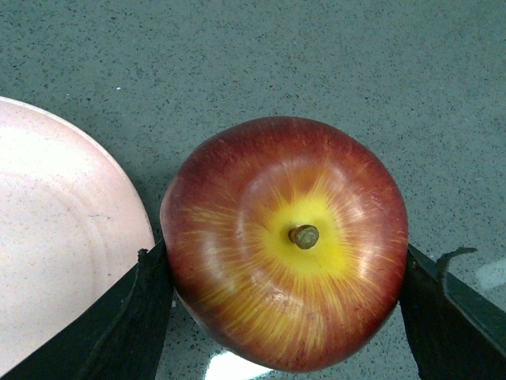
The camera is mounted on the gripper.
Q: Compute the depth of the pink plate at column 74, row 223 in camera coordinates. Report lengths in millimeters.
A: 185mm
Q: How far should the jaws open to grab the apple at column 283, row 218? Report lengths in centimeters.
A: 7.1cm
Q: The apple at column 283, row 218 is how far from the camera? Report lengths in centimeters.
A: 8.1cm
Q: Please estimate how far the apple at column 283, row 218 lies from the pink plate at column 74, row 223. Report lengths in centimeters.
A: 15.4cm
